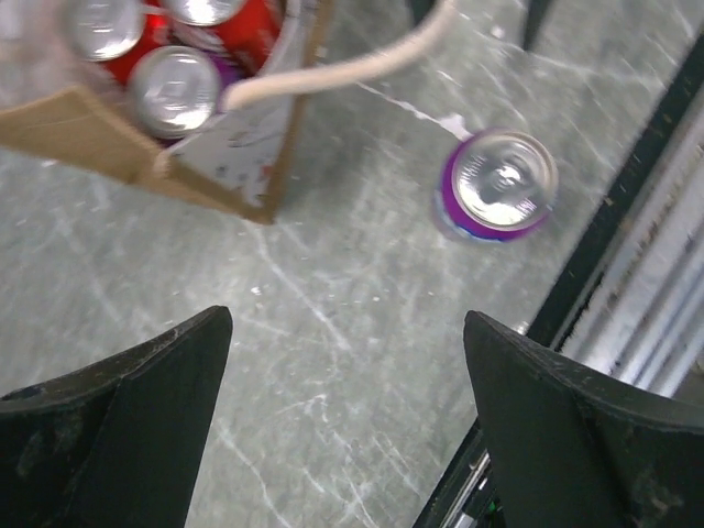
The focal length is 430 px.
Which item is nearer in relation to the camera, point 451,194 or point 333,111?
point 451,194

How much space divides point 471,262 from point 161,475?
290mm

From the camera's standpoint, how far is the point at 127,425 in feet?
0.275

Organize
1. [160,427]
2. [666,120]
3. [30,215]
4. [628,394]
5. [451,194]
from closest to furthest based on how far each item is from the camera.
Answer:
[628,394], [160,427], [451,194], [666,120], [30,215]

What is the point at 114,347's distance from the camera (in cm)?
38.1

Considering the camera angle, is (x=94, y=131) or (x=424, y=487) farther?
(x=424, y=487)

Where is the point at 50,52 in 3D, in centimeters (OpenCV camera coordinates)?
(-18.8, -13.4, 26.6)

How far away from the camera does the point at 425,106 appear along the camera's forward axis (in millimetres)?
346

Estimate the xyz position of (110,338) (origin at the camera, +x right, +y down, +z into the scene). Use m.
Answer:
(-0.214, 0.063, 0.381)

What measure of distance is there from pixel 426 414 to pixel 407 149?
0.217 m

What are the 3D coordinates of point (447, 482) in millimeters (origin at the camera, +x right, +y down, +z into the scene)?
(79, 178, 353)

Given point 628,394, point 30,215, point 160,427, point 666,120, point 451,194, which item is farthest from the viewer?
point 30,215

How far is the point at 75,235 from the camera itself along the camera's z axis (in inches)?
15.07

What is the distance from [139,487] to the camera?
0.088m

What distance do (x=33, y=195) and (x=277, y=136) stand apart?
246 millimetres

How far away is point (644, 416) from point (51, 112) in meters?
0.283

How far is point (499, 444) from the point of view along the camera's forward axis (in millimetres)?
113

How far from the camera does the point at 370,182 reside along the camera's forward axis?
35.3 centimetres

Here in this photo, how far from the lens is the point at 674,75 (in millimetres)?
327

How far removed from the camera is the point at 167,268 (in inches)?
14.72

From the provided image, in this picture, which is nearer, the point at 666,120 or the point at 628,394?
the point at 628,394

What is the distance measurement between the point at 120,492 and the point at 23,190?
1.354 feet

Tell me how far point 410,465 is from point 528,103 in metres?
0.308
